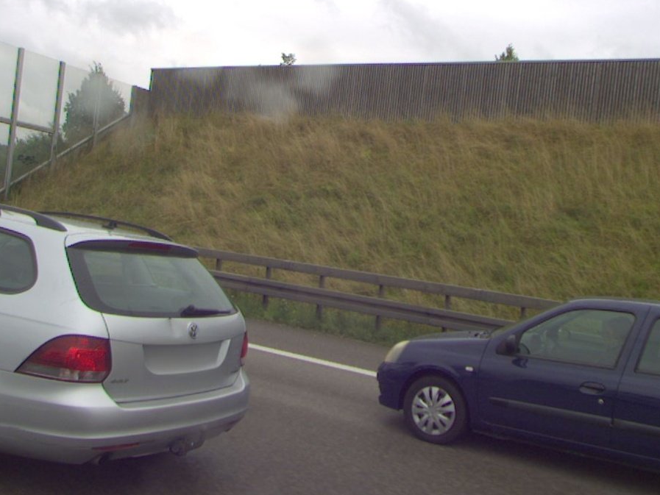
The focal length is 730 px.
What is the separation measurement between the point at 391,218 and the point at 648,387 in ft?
50.4

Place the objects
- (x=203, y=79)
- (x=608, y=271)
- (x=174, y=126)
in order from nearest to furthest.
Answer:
(x=608, y=271) → (x=174, y=126) → (x=203, y=79)

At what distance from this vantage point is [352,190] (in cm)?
2245

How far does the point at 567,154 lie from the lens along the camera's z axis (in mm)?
21688

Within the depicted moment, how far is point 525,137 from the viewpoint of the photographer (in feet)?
75.4

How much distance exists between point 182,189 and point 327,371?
17.1 meters

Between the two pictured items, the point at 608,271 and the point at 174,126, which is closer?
the point at 608,271

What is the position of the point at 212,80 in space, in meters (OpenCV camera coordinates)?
(-5.17, -7.05, 31.61)

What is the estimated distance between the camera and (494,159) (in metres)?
22.4

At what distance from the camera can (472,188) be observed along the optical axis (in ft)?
69.3

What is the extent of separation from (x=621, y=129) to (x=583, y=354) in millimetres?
17734

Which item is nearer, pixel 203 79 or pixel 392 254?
pixel 392 254

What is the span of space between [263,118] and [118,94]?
13903 mm

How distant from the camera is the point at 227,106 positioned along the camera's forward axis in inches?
1225

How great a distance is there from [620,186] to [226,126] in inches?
595

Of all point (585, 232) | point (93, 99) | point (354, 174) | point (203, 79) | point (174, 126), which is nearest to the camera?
point (585, 232)

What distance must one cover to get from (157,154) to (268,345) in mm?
26029

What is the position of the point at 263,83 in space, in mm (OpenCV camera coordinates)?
(-2831, -6615, 30265)

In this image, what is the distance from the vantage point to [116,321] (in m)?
3.31

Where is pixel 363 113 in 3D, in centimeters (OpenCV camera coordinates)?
(127, -494, 2781)

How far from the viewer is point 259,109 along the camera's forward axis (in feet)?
99.3

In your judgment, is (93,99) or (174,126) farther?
(93,99)

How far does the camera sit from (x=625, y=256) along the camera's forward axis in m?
17.2
